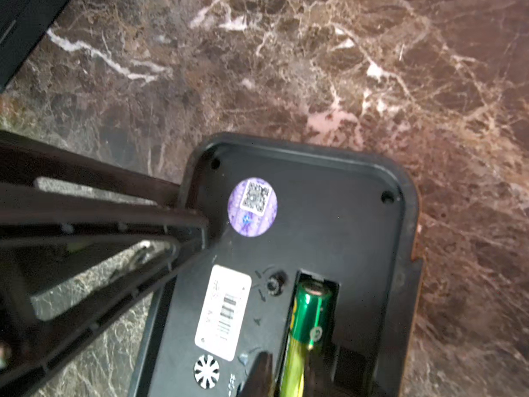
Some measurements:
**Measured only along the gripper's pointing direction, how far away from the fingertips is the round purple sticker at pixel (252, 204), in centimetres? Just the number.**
4.7

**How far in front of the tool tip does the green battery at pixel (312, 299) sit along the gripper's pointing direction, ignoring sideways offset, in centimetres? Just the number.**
1.7

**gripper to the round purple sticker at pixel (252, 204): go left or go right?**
left

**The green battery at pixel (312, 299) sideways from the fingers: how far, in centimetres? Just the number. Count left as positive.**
-1.0

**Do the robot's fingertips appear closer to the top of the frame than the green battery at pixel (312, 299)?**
no

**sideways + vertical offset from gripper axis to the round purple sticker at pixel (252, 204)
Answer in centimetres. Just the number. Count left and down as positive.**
1.5, -3.0

